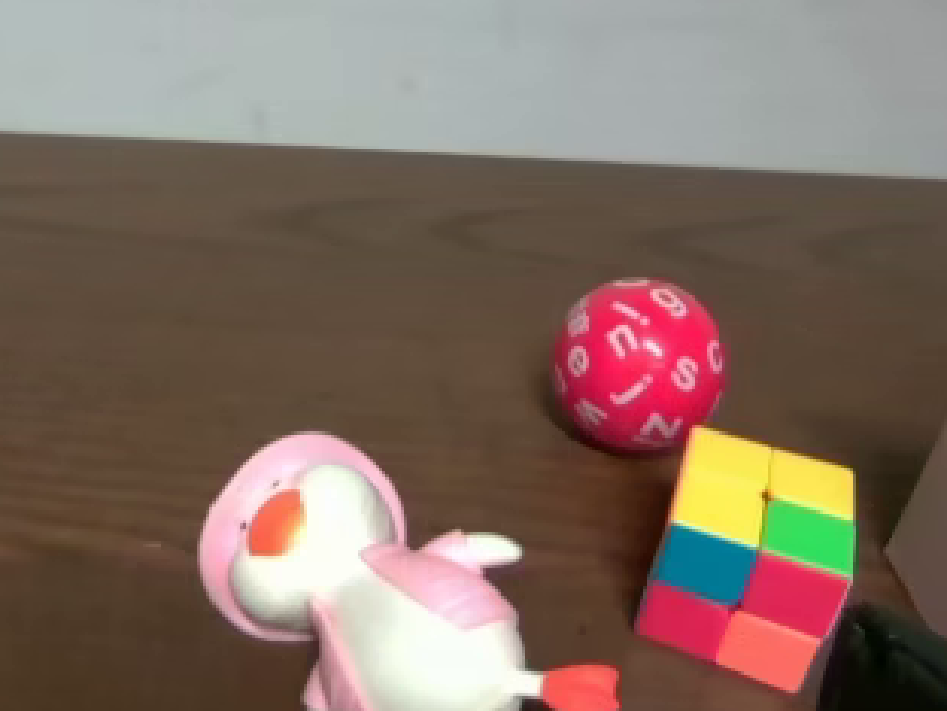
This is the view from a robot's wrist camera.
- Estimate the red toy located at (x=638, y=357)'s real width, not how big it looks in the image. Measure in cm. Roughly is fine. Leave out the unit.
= 6
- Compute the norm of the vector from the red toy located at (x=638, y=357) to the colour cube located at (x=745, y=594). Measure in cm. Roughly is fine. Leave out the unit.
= 9
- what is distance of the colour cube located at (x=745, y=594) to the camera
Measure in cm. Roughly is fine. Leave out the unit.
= 28
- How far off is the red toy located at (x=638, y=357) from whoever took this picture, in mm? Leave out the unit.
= 345
